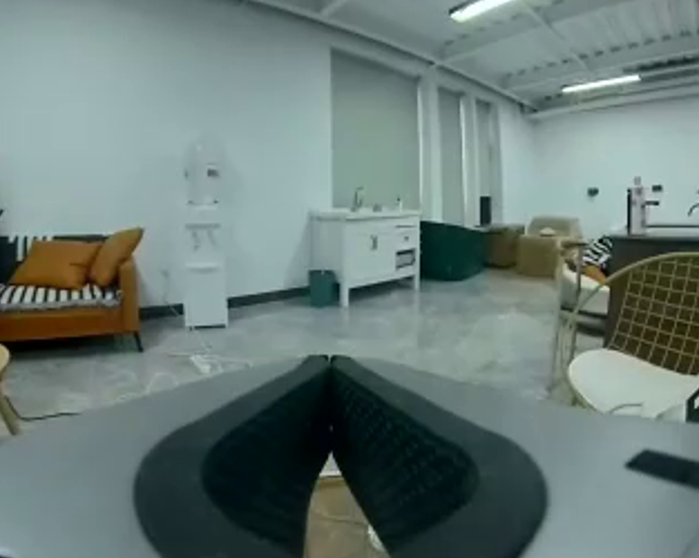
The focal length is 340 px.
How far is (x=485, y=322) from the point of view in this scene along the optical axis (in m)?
2.652

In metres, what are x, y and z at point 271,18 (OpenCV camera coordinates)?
(-0.740, -2.442, 2.527)

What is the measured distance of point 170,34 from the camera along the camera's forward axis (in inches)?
81.06

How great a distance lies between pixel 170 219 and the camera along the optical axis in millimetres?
2449

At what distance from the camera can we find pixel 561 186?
225.70 inches

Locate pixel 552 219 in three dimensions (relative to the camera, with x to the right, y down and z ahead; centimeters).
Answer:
(271.7, -67.3, 414.7)

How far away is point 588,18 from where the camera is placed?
8.974 feet

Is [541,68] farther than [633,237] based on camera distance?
Yes

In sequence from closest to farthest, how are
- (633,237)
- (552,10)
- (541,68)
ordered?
1. (633,237)
2. (552,10)
3. (541,68)

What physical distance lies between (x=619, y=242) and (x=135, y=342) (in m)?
2.651

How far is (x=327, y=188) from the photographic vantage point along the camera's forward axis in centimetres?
327.7

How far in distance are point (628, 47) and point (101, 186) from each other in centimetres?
644.6

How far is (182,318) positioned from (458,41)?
4.420 meters

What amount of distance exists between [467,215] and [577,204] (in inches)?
99.02

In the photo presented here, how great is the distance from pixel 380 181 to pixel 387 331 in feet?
6.475

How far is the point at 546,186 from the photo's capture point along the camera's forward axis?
593.1 cm

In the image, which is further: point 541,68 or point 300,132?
point 541,68

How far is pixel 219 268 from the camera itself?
2.377 m

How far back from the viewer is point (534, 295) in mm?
3243

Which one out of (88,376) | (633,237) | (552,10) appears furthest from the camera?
(552,10)

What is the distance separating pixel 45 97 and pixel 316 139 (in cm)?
238.4

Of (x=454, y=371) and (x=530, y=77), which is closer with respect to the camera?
(x=454, y=371)

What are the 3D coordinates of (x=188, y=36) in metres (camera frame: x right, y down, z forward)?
(-1.360, -1.965, 2.147)
